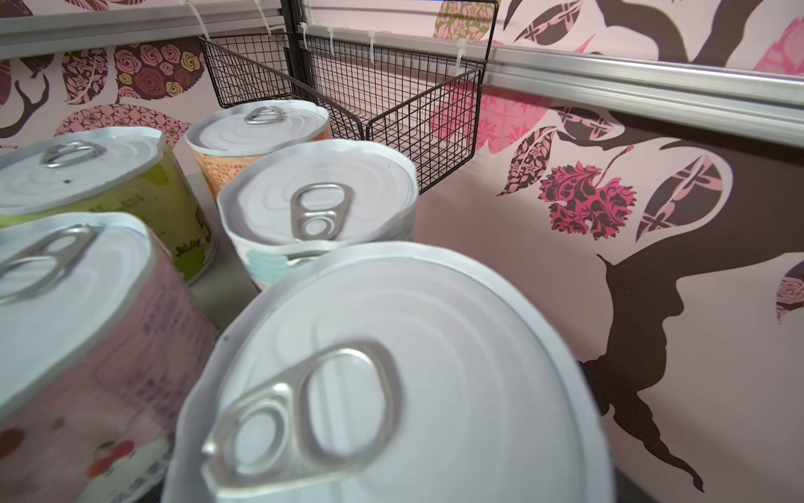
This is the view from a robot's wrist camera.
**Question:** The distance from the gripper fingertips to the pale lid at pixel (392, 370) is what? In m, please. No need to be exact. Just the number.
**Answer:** 0.05

